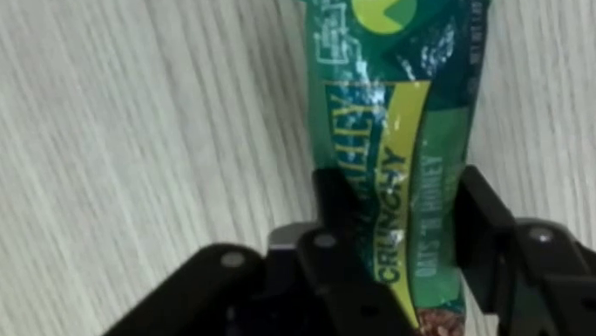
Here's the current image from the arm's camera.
Checking point <328, 298> against point <386, 51>, the one with less depth is point <328, 298>.
From the look of it, point <317, 145> is 15.9 cm from the camera.
Between point <328, 298> and point <584, 241>, the distance is 12.2 cm.
Of point <411, 131> and point <584, 241>, the lower depth value goes to point <411, 131>.
From the look of it, point <200, 5> is 16.1 cm from the camera.
The depth of point <34, 170> is 17.7 cm.
